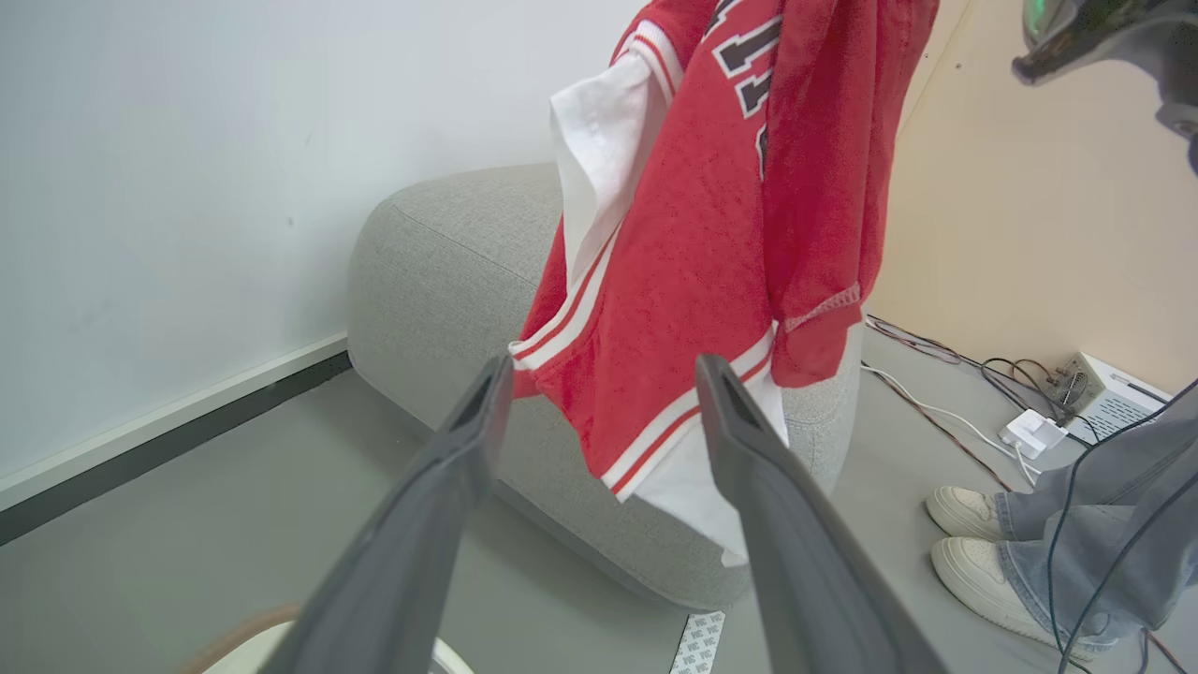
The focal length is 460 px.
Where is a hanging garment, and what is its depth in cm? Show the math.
Position in the image: (712, 281)
Endpoints: (559, 227), (871, 291)
Apparent size = √((871 - 559)² + (291 - 227)²) = 318 px
Actual size ≈ 13.6 cm
Distance = focal length × actual size / apparent size = 460 × 13.6 / 318 = 19.7 cm
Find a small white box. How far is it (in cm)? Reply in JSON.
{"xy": [1103, 392], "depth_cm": 100.5}
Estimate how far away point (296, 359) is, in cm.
59.1
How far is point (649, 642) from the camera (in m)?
0.481
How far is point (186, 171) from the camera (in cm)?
39.7
